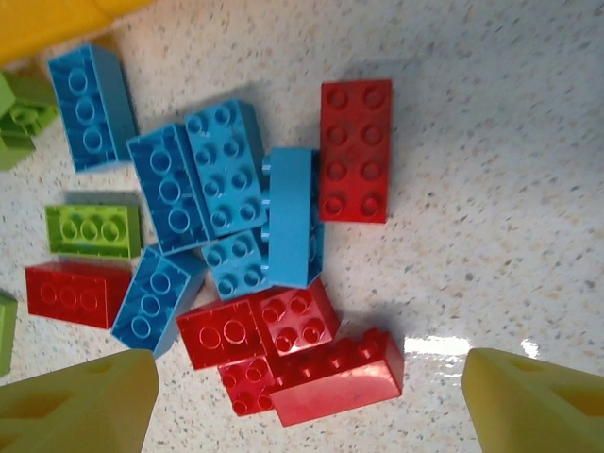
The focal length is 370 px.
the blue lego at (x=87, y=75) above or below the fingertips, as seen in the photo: above
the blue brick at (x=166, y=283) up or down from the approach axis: down
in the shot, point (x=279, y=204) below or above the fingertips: above
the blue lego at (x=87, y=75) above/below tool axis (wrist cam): 6.0 centimeters up
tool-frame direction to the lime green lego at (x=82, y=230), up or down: down
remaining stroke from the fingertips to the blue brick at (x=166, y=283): 10.7 centimeters
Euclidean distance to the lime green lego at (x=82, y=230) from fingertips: 19.5 centimeters
